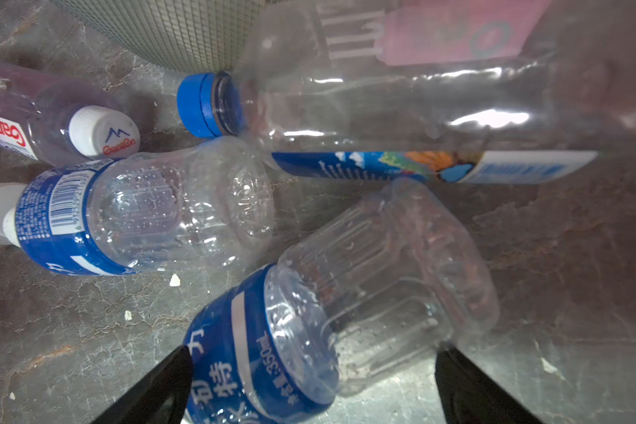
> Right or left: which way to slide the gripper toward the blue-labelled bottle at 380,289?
Right
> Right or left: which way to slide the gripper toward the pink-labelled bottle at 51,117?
Left
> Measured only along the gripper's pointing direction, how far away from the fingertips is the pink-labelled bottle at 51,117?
0.091 meters
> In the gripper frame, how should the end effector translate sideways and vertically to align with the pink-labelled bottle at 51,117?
0.146 meters left, 0.070 meters up
